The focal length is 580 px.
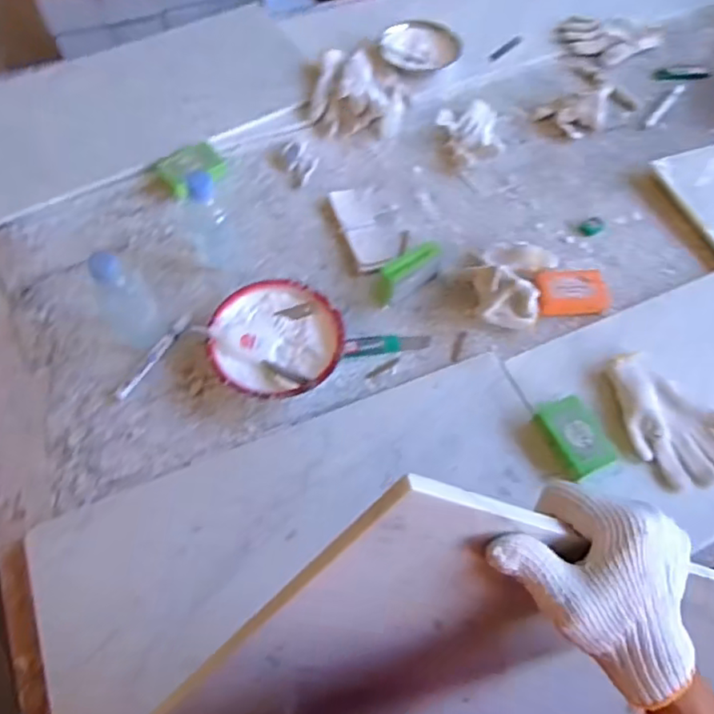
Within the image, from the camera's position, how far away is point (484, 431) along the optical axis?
0.731 m

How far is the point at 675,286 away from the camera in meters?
0.873

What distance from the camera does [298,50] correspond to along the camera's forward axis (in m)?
1.113

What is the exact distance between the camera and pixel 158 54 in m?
1.061

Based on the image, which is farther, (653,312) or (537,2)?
(537,2)

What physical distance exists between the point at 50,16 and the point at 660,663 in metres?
2.023

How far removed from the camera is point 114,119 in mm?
1073

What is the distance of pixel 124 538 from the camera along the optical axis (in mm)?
661

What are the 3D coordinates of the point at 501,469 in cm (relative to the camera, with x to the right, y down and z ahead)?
(17.8, 13.9, 71.0)

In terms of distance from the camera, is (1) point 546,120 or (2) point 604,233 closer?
(2) point 604,233

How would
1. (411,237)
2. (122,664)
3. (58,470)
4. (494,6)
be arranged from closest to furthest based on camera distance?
(122,664), (58,470), (411,237), (494,6)

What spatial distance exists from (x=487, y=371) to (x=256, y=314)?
1.063 feet

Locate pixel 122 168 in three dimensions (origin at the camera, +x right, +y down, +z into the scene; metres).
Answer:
(-0.442, -0.355, 1.085)

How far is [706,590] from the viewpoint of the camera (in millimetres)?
646

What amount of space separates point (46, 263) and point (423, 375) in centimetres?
57.3

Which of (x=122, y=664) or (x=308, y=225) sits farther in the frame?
(x=308, y=225)

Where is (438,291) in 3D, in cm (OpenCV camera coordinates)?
(11.9, -9.6, 84.2)

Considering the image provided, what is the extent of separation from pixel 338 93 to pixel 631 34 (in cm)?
64.1

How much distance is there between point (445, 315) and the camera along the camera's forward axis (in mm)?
825

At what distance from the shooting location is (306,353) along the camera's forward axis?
763 mm

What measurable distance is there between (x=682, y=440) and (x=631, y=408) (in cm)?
8.1

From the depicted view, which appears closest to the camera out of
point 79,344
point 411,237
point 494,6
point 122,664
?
point 122,664

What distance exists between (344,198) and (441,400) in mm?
379
